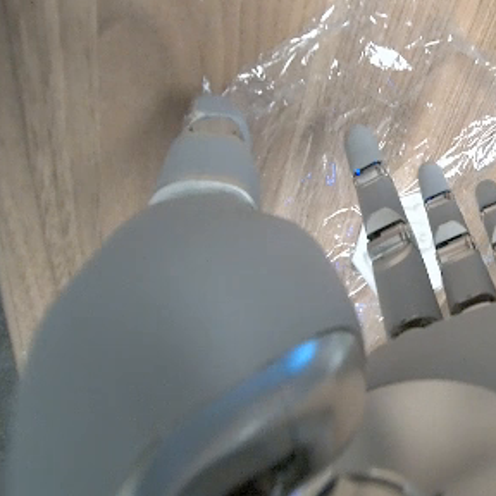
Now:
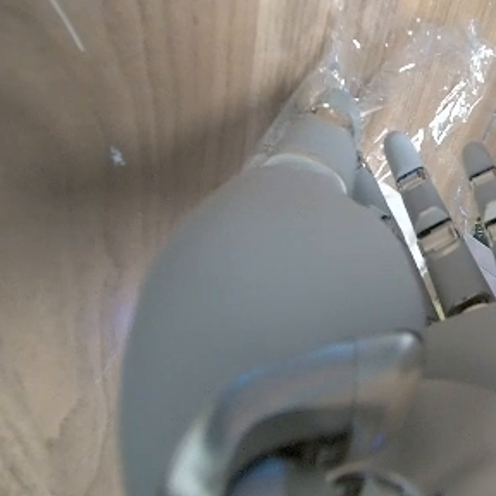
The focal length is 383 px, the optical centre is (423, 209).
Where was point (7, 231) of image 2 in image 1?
[125, 116]
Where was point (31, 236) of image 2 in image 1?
[138, 126]
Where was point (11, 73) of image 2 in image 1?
[156, 3]
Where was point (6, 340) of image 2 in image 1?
[103, 202]
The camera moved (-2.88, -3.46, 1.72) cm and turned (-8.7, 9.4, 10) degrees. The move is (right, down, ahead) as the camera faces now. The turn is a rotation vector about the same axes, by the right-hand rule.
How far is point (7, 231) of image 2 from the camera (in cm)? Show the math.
In image 1: (125, 116)
Lens distortion: small, but non-square pixels can throw off triangulation
Depth by eye ≈ 9.8 cm
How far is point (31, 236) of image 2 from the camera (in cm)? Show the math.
In image 1: (138, 126)
Lens distortion: small, but non-square pixels can throw off triangulation
Depth by eye ≈ 10.3 cm
